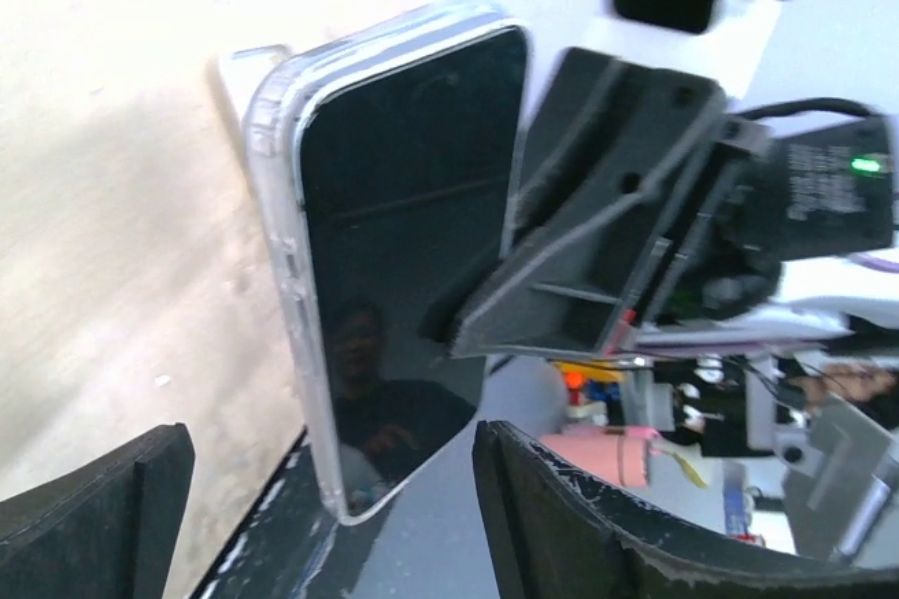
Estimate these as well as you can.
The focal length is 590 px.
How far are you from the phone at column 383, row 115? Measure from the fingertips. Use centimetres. 7.6 centimetres
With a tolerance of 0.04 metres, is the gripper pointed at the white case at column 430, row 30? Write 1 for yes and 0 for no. 0
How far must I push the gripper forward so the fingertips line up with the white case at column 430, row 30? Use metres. 0.042 metres
